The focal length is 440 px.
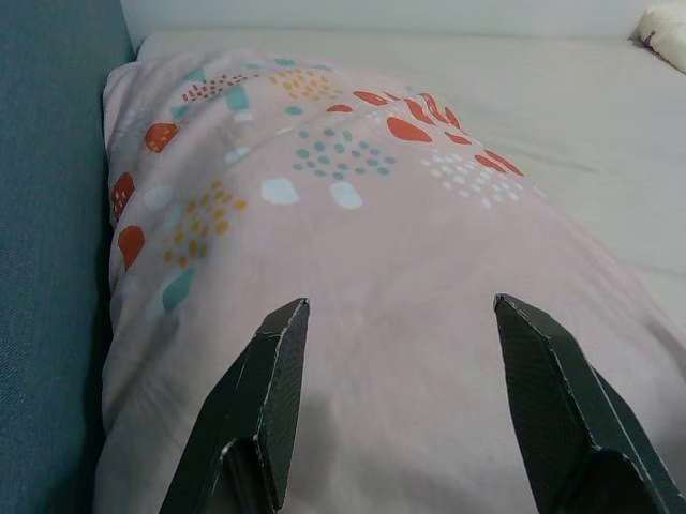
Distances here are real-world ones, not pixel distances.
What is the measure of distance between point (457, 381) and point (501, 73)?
809mm

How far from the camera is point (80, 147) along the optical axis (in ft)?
1.036

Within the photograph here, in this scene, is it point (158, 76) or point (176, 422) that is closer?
point (176, 422)

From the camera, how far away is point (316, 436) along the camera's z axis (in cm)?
15.3

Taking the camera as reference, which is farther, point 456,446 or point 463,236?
point 463,236

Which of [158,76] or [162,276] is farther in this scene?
[158,76]

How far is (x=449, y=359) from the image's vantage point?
0.567 ft

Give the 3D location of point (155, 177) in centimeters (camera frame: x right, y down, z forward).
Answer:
(-12.4, -5.1, 28.4)

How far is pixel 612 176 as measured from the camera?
61.2cm

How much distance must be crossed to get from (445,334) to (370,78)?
0.285 m

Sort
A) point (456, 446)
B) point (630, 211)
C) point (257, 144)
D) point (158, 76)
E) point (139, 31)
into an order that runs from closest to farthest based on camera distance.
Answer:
point (456, 446) → point (257, 144) → point (158, 76) → point (630, 211) → point (139, 31)

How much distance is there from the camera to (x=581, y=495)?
71 mm

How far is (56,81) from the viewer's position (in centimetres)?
28.6

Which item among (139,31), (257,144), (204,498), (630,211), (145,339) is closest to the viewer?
(204,498)

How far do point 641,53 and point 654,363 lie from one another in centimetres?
112.4

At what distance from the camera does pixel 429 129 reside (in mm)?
308

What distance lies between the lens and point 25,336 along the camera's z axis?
0.593 ft

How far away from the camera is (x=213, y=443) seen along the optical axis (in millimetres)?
67

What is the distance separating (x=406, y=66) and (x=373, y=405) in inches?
29.54

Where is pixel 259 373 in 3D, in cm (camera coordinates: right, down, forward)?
(-1.6, 2.2, 8.0)

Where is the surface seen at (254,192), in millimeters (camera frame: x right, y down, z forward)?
(-47, -33, 227)

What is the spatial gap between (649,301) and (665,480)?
0.733 feet

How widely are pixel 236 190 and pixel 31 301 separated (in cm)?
10.6
